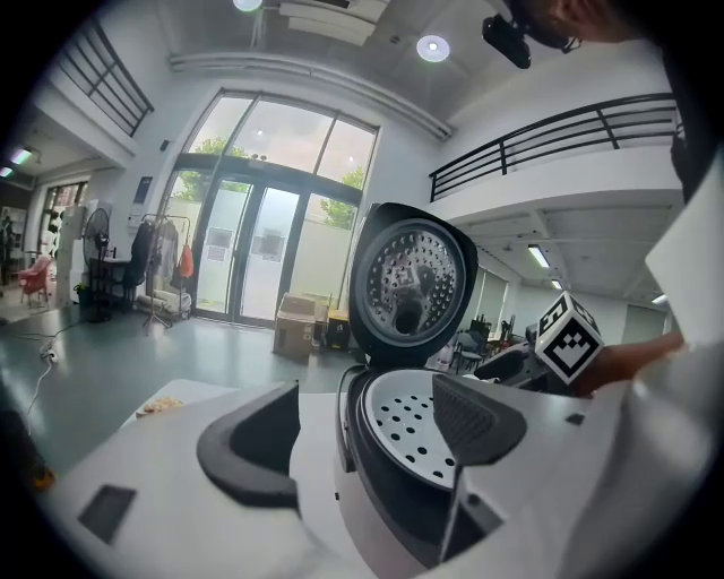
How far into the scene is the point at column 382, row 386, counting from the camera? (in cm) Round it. 23 cm
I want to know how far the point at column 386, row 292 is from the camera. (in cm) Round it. 28 cm
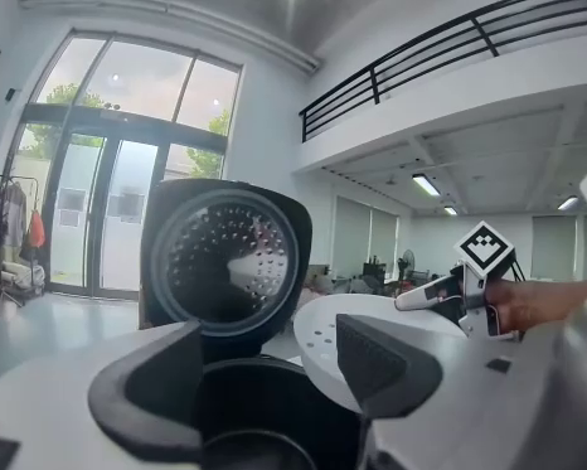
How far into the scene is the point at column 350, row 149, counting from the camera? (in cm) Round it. 231 cm
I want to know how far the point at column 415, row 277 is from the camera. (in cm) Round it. 519 cm
